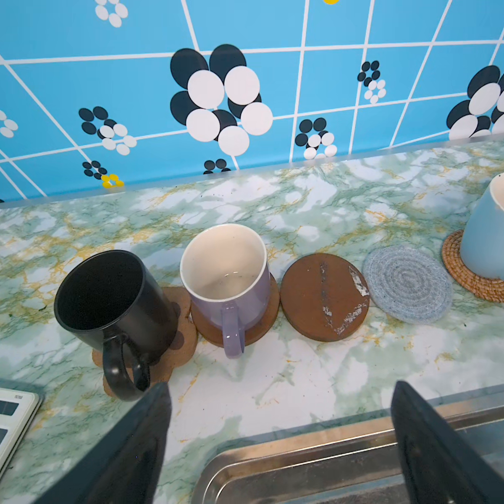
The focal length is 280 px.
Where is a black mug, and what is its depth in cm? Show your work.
Location: (111, 292)
Endpoints: (78, 265), (156, 362)
Span in pixels = √((156 − 78)² + (362 − 265)²) = 124 px
Actual span ≈ 12.4 cm
Distance = focal length × actual span / span in pixels = 280 × 12.4 / 124 = 28.0 cm
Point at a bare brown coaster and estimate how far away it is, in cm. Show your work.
Location: (324, 286)
Endpoints: (281, 297), (369, 297)
Span in pixels = 369 − 281 = 88 px
Actual span ≈ 10.6 cm
Distance = focal length × actual span / span in pixels = 280 × 10.6 / 88 = 33.7 cm
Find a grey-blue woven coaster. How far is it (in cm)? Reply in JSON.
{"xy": [408, 279], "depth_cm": 35.9}
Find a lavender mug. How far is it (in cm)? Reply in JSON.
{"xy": [223, 263], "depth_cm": 34.1}
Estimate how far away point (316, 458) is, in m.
0.259
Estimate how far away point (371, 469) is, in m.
0.253
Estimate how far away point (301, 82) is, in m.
0.459
